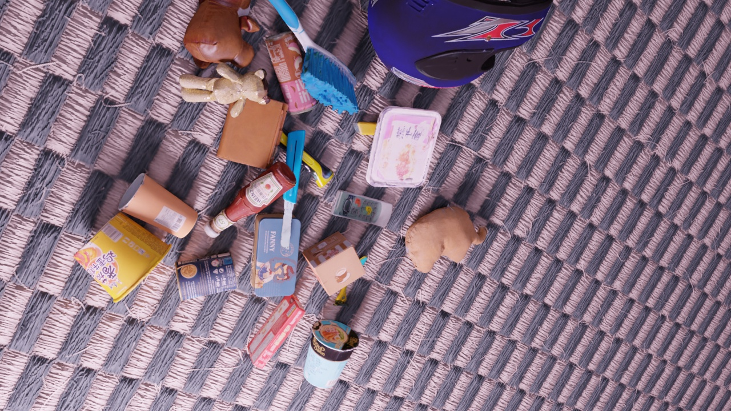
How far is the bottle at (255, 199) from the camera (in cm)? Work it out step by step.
Edges: (206, 234), (291, 170)
Actual size ≈ 20.4 cm
Size in pixels = √((291 - 206)² + (234 - 170)²) = 106 px
Focal length ≈ 520 px
Distance from the camera = focal length × actual size / size in pixels = 520 × 20.4 / 106 = 100.1 cm
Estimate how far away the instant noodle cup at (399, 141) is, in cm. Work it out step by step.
Edges: (411, 108), (395, 187)
Actual size ≈ 16.9 cm
Size in pixels = √((411 - 395)² + (187 - 108)²) = 81 px
Distance from the camera = focal length × actual size / size in pixels = 520 × 16.9 / 81 = 108.5 cm
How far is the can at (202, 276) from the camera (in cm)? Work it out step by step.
Edges: (177, 282), (235, 271)
Actual size ≈ 11.6 cm
Size in pixels = √((235 - 177)² + (282 - 271)²) = 59 px
Distance from the camera = focal length × actual size / size in pixels = 520 × 11.6 / 59 = 102.2 cm
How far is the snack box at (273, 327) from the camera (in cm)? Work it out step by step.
Edges: (297, 300), (251, 362)
Actual size ≈ 16.3 cm
Size in pixels = √((297 - 251)² + (362 - 300)²) = 77 px
Distance from the camera = focal length × actual size / size in pixels = 520 × 16.3 / 77 = 110.1 cm
